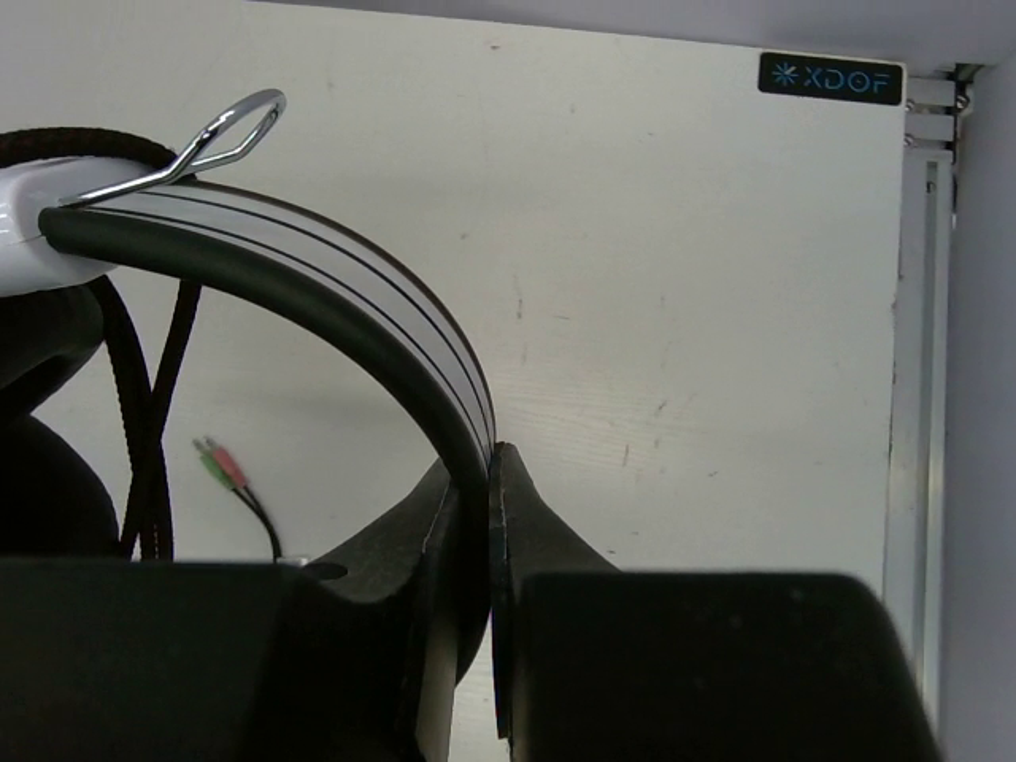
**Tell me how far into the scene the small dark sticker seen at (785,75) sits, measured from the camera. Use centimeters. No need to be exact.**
48 cm

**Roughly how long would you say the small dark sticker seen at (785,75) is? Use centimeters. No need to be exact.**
11 cm

